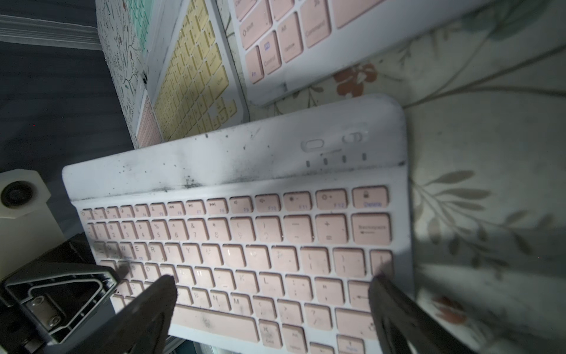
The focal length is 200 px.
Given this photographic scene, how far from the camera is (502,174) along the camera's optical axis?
0.063 metres

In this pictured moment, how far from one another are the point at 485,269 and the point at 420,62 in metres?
0.073

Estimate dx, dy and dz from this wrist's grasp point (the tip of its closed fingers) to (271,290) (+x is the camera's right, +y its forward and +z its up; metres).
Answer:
(-0.002, 0.016, -0.010)

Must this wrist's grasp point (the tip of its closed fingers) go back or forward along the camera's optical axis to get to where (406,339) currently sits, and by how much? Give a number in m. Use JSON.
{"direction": "back", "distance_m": 0.024}

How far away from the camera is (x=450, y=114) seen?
69 millimetres

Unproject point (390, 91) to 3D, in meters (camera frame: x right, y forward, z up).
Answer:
(0.047, 0.080, 0.031)

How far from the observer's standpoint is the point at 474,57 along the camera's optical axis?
61 millimetres

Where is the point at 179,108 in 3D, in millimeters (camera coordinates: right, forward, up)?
(-119, 251, 77)

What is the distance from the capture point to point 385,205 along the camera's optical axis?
80 mm

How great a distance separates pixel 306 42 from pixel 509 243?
10.8cm

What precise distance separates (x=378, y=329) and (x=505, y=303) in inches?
1.79

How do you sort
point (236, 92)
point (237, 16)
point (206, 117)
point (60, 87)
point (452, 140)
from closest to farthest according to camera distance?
point (452, 140), point (237, 16), point (236, 92), point (206, 117), point (60, 87)

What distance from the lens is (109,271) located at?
0.555ft

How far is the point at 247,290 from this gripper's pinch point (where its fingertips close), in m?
0.032

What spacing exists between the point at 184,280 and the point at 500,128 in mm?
172

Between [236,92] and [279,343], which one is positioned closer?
[279,343]

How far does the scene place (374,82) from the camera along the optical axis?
84 millimetres

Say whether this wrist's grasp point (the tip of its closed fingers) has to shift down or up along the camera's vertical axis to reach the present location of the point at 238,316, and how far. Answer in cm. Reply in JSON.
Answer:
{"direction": "down", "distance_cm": 3.4}

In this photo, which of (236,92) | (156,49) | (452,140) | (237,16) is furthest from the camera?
(156,49)

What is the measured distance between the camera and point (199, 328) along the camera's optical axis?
144mm

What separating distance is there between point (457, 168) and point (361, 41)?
57 millimetres

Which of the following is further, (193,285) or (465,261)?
(193,285)

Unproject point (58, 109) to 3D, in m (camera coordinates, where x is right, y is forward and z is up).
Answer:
(-0.649, 0.595, 0.179)

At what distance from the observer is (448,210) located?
75 mm

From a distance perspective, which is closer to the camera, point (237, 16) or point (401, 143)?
point (401, 143)

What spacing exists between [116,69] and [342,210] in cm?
67.6

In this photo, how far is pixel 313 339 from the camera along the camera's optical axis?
108 millimetres
